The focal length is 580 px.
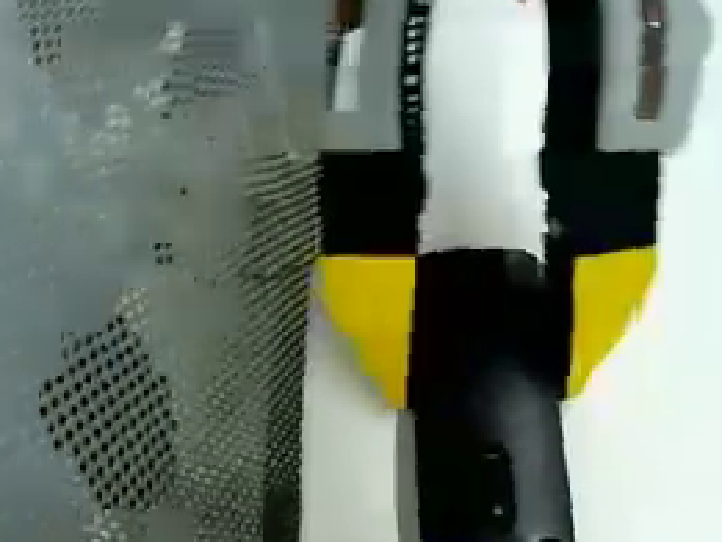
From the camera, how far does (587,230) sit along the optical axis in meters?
0.12

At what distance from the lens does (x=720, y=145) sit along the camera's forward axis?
19.4 centimetres

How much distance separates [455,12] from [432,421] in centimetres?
18.5

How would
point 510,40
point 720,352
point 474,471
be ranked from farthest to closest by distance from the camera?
point 510,40, point 720,352, point 474,471

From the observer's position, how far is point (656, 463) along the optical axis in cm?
14.0

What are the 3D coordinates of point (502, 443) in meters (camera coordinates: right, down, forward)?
(0.034, 0.042, 0.135)

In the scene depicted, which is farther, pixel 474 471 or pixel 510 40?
pixel 510 40

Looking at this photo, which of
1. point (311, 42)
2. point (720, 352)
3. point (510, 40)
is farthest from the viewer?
point (510, 40)

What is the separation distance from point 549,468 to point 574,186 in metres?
0.07

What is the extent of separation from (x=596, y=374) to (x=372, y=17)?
0.373ft

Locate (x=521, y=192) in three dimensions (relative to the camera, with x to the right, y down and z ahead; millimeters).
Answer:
(53, -27, 188)

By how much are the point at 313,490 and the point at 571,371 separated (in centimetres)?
7.4

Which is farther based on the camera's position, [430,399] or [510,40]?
[510,40]

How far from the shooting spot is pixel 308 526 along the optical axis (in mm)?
142

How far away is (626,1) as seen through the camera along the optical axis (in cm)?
10.1

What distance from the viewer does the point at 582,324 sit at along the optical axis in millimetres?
129

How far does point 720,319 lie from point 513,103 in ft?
0.36

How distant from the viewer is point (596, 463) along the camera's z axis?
142mm

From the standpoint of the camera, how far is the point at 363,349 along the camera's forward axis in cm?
13.7

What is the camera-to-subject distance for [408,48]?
11.1cm

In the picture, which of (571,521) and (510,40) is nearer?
(571,521)

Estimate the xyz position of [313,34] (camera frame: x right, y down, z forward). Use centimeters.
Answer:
(-1.0, -4.6, 10.8)

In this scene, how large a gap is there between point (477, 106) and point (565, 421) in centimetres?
12.1
